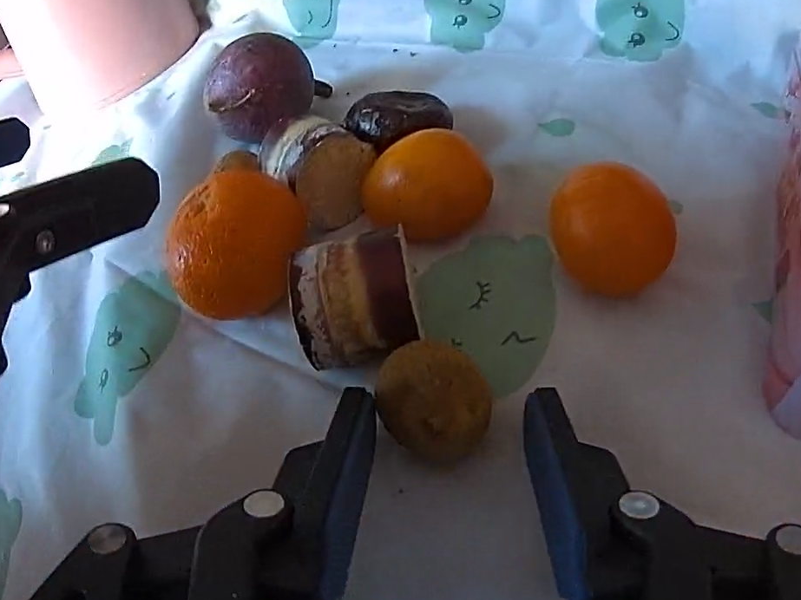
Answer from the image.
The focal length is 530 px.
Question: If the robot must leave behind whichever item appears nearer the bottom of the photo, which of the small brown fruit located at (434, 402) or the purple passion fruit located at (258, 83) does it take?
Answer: the purple passion fruit

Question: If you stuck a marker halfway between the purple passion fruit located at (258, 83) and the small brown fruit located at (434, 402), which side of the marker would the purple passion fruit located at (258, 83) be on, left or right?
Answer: left

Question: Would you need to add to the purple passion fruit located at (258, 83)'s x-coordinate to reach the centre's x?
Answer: yes

